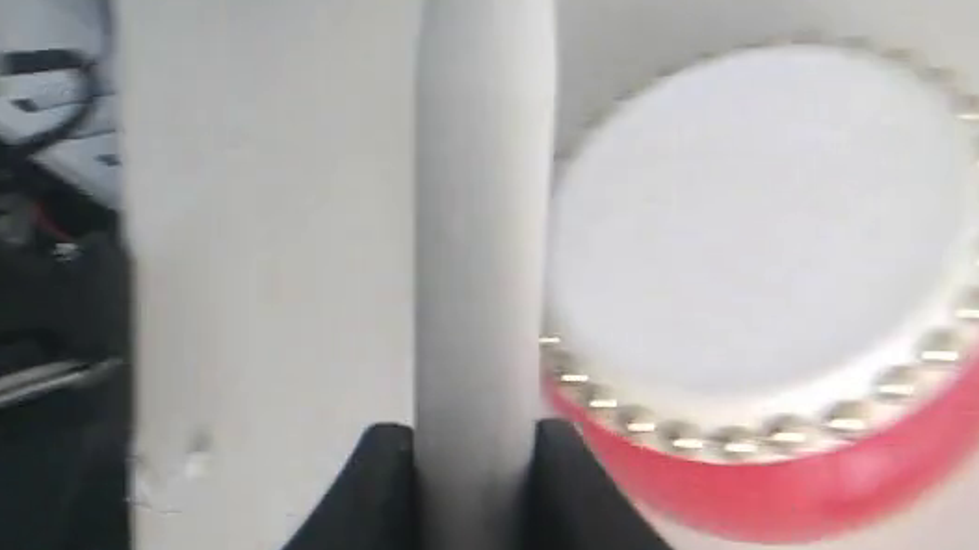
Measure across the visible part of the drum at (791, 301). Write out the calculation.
Real span ≈ 13.6 cm
Opposite edges: (782, 540), (802, 39)
Span in pixels = sqrt((802 - 782)^2 + (540 - 39)^2) = 501 px
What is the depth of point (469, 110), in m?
0.10
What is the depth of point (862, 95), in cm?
23.7
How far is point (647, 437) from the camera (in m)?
0.23
